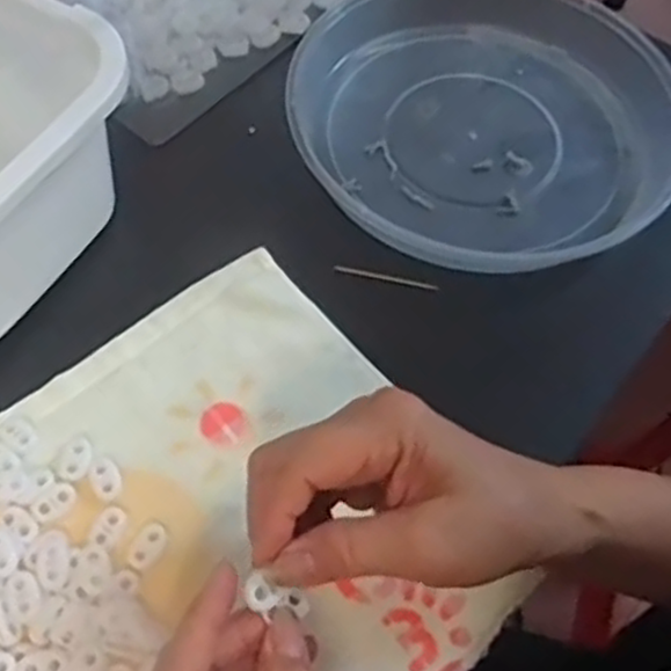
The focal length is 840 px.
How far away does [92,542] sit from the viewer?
1.305ft

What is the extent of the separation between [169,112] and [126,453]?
9.46 inches

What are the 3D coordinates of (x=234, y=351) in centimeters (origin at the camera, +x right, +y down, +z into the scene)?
(-5.7, 0.8, 45.9)

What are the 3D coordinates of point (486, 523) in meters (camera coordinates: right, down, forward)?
(0.052, 0.066, 0.316)

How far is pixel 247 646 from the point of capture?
0.325 metres

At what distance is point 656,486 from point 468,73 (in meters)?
0.314

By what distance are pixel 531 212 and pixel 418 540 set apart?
26.8 centimetres

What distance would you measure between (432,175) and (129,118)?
0.197 metres

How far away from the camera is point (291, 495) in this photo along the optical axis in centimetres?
31.8

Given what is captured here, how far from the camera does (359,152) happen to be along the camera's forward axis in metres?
0.533

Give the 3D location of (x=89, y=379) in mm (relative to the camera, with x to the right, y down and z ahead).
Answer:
(-134, 23, 442)

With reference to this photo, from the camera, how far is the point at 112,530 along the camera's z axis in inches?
15.87

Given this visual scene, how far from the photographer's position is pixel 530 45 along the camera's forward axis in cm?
58.7

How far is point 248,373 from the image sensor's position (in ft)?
1.487

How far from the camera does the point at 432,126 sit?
1.799 ft

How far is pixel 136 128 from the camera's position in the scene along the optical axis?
0.526 m
